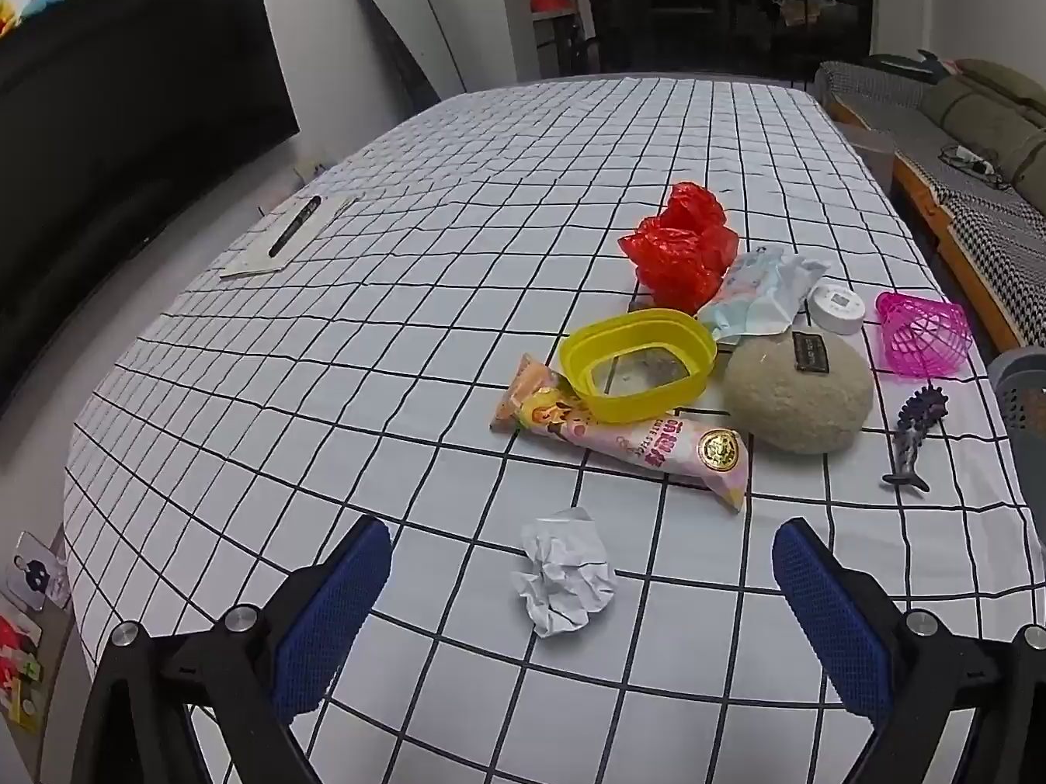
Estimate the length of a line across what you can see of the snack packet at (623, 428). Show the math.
True span: about 12.2 cm
Endpoints: (507, 390), (748, 470)
Apparent span = sqrt((748 - 507)^2 + (470 - 390)^2) = 254 px
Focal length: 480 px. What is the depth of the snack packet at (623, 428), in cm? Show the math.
Distance = focal length * true span / apparent span = 480 * 12.2 / 254 = 23.1 cm
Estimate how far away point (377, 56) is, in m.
1.69
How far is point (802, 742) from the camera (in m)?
0.13
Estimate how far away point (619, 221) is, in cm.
39.5
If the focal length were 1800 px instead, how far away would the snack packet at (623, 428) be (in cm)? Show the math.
Distance = focal length * true span / apparent span = 1800 * 12.2 / 254 = 86.5 cm
